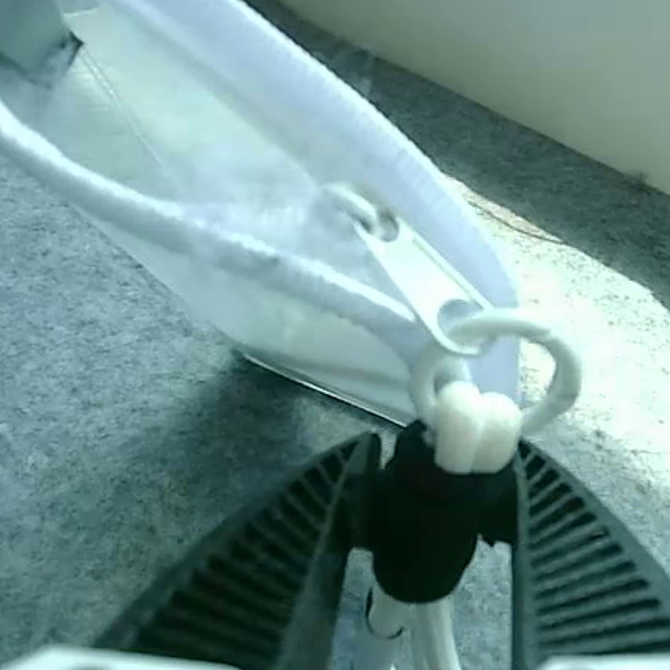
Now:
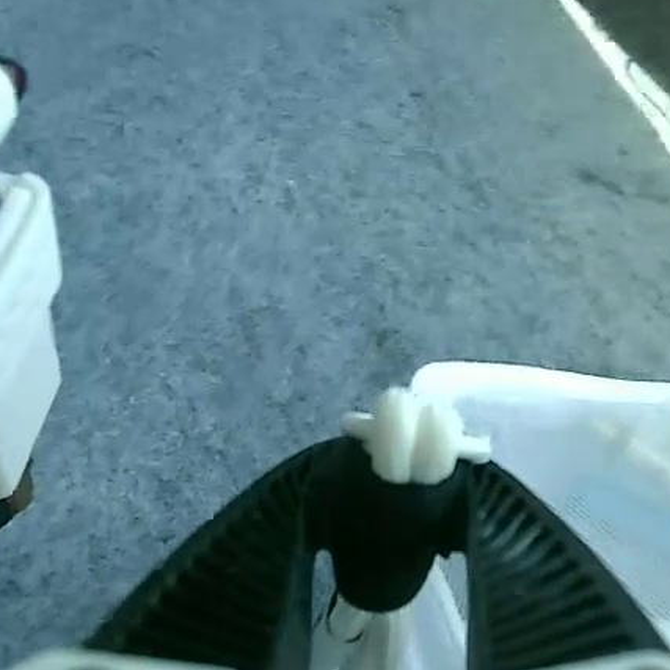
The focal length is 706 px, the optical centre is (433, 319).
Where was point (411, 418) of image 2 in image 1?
moved
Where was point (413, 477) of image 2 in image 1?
moved
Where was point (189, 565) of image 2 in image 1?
on the gripper
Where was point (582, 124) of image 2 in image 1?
hidden
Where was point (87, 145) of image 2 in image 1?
out of view
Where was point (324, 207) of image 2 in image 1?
[57, 438]
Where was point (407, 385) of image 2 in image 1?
hidden
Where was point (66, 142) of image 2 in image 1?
out of view
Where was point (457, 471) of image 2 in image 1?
on the gripper
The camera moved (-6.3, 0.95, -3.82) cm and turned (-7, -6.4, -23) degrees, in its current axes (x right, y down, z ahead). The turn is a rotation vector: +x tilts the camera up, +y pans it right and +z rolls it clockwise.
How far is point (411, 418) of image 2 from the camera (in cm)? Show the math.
In image 1: it moved, so can't triangulate
Depth ≈ 11.5 cm
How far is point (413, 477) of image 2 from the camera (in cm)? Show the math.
In image 1: it moved, so can't triangulate
Depth ≈ 11.2 cm
